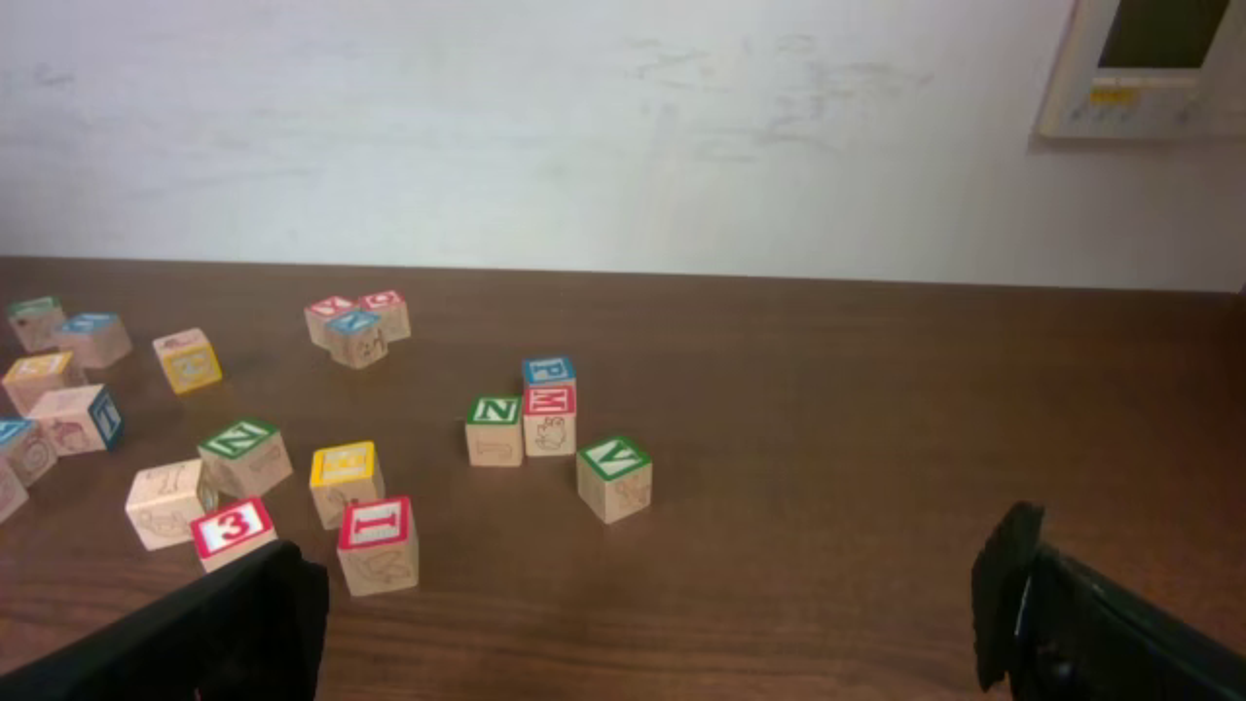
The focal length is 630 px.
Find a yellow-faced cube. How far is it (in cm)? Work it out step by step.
Position in the image: (347, 483)
Edges: (313, 492), (381, 476)
Size in the image = √((381 - 313)² + (492 - 476)²) = 70 px
True size ≈ 3.3 cm
Distance from the camera = focal length · true size / size in the image = 630 · 3.3 / 70 = 29.7 cm
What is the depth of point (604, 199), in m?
0.590
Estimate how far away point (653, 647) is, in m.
0.271
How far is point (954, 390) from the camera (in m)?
0.450
